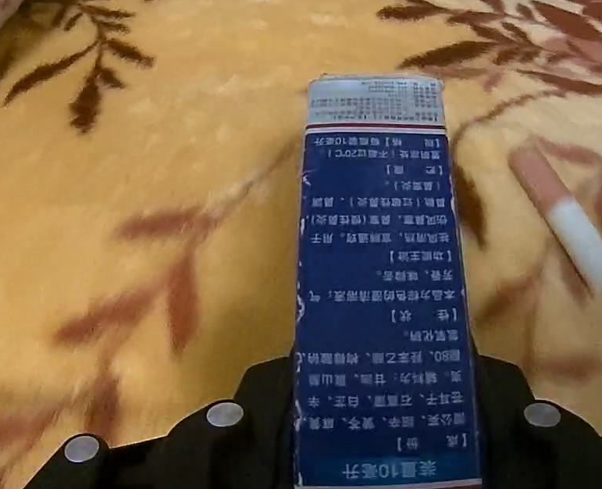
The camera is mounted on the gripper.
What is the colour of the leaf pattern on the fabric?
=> The leaf pattern is reddish-brown.
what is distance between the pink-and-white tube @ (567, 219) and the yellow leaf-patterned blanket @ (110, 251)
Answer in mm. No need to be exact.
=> 203 mm
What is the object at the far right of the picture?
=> A pink-and-white cylindrical object
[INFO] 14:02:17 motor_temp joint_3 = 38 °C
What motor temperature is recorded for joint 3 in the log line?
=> 38 °C
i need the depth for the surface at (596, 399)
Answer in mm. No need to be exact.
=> 159 mm
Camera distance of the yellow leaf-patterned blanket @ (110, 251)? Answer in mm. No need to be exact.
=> 199 mm
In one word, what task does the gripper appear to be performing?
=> Grasping
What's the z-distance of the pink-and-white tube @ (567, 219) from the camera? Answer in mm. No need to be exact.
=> 193 mm
